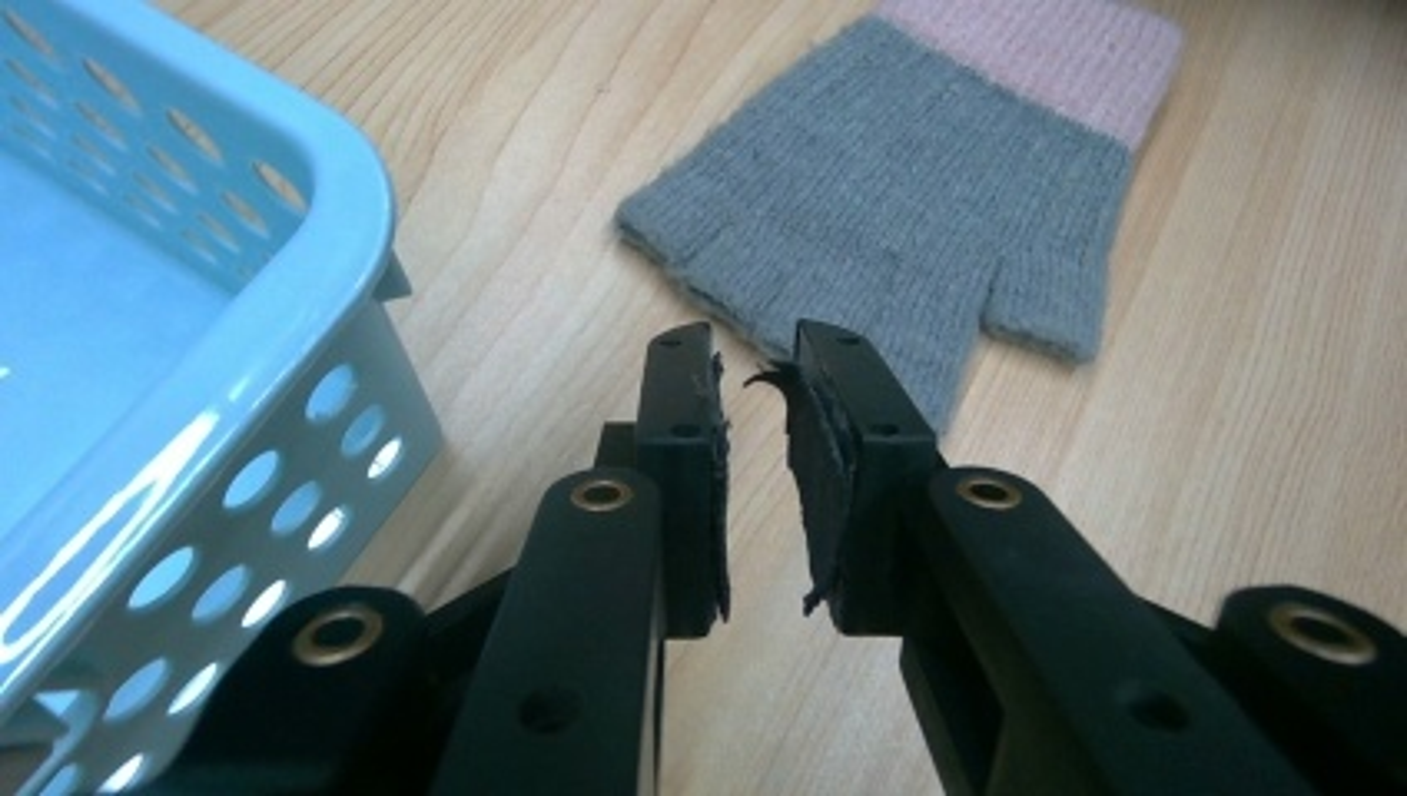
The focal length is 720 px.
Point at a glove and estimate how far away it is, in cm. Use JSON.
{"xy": [930, 200], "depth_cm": 18.4}
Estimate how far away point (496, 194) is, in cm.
18.1
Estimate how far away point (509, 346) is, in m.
0.164
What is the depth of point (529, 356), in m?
0.164
